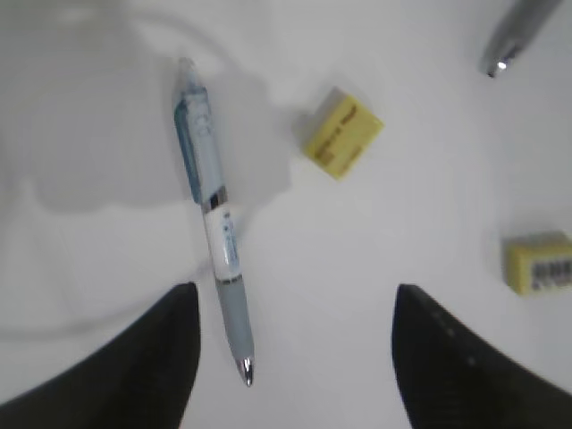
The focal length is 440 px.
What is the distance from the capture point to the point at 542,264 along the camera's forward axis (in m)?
0.201

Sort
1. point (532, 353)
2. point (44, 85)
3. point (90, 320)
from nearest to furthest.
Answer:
point (44, 85) → point (90, 320) → point (532, 353)

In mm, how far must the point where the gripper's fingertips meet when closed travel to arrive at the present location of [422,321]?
37

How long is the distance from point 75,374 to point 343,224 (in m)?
0.141

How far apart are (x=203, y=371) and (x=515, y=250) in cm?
15.6

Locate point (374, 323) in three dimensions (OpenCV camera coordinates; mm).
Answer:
(42, 60, 212)

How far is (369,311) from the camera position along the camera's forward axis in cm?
21.1

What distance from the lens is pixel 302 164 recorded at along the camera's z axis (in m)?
0.194

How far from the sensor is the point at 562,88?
0.196 m

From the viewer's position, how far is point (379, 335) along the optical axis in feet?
0.701

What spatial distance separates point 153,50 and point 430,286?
16.3 centimetres

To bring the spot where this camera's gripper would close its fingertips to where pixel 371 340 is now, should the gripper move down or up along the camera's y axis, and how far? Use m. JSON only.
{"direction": "down", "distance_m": 0.037}

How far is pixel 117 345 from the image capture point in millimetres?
86

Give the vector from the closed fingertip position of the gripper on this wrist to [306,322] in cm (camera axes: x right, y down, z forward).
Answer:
(0.7, 2.7, 8.9)

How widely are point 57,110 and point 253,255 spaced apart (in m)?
0.102

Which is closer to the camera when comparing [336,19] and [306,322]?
[336,19]

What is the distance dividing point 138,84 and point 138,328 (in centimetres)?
12.1

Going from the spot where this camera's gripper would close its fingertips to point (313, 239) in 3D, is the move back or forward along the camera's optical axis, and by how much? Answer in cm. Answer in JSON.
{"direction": "forward", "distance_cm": 8.1}

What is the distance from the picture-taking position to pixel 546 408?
6.5 centimetres

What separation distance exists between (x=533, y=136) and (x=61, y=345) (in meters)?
0.234

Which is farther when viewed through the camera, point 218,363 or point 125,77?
point 218,363

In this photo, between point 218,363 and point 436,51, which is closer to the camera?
point 436,51

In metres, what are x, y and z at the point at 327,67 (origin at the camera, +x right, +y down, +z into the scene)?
(0.018, -0.056, 0.187)

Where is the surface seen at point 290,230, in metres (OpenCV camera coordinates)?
(0.002, 0.014, 0.200)

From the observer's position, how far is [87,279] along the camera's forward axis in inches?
7.76

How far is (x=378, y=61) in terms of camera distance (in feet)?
0.616

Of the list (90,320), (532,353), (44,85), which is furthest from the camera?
(532,353)
